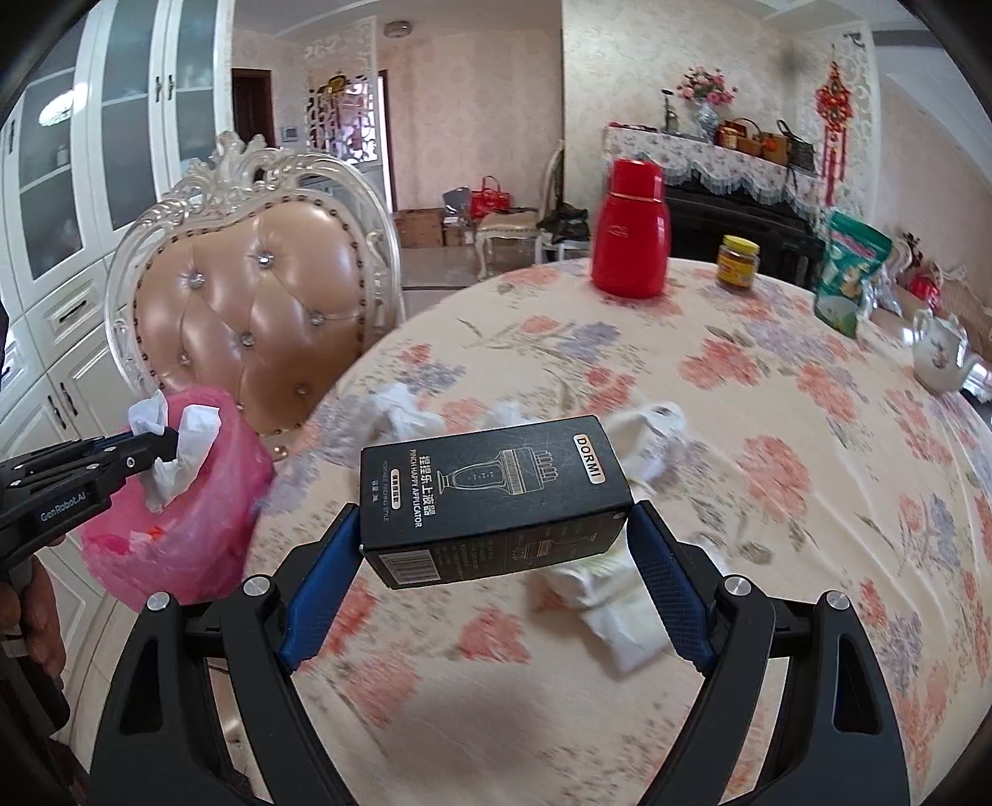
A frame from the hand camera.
Standing equally far from each, which of the red flask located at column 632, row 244 or the black box located at column 497, row 502 would call for the longer focal length to fill the shot?
=> The black box.
Would making a life-size cutout of the red flask as large as the black box located at column 497, row 502 really is require scaling it down?
=> Yes.
